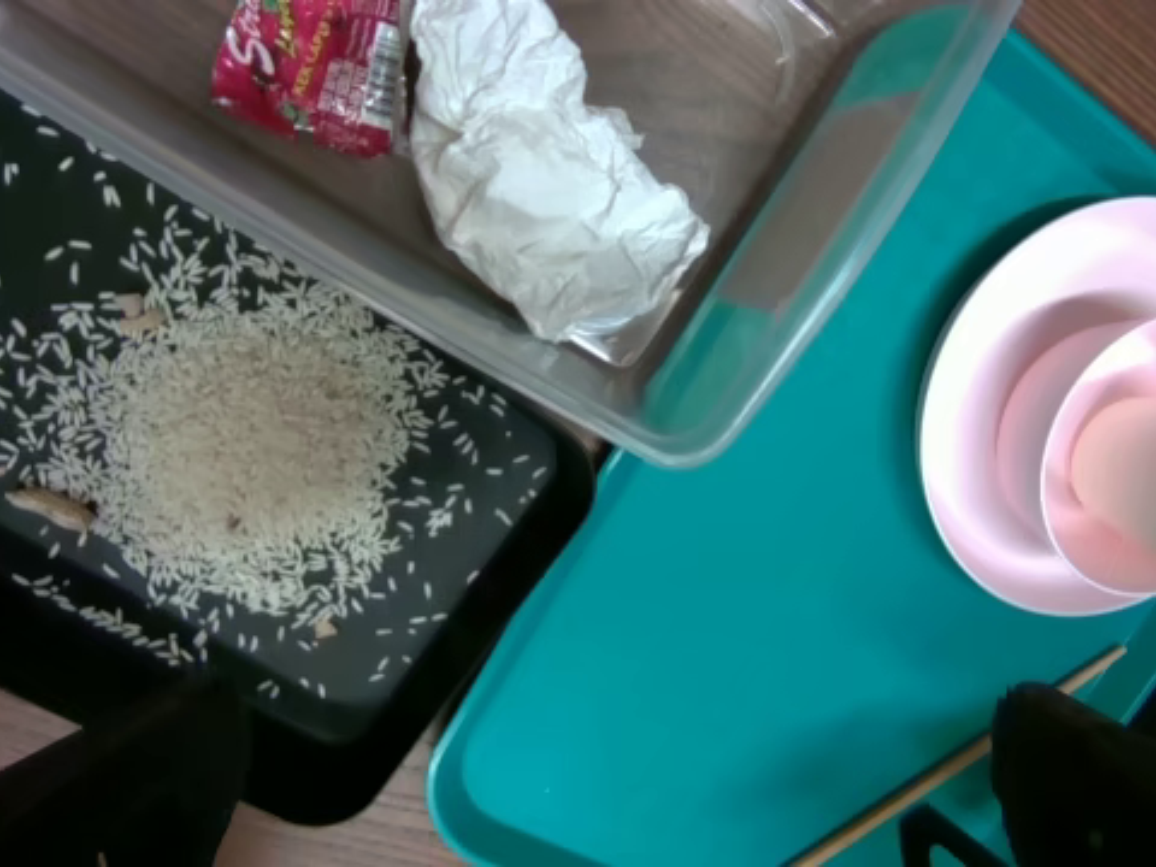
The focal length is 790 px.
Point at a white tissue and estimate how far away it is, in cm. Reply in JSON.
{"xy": [581, 237], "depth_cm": 25.8}
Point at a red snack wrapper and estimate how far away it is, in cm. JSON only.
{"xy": [309, 63], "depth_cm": 25.7}
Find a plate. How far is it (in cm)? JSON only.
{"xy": [1142, 256], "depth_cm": 32.9}
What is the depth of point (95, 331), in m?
0.279
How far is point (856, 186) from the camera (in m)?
0.231
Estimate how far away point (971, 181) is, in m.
0.323
